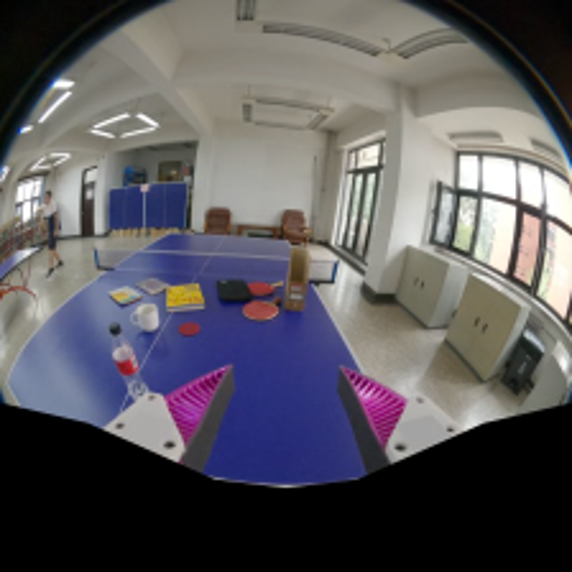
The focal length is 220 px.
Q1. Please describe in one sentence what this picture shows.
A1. A wide-angle view shows a gripper with magenta fingers over a blue table tennis table bearing a bottle, a mug, paddles and several other items, in a bright room with large windows.

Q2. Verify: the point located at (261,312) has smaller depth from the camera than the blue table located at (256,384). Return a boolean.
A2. False

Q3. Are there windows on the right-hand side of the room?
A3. Yes, there are windows on the right-hand side.

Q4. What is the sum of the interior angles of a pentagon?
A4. 540 degrees

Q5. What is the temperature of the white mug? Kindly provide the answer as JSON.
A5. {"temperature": null, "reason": "The temperature of the mug cannot be determined from a photo."}

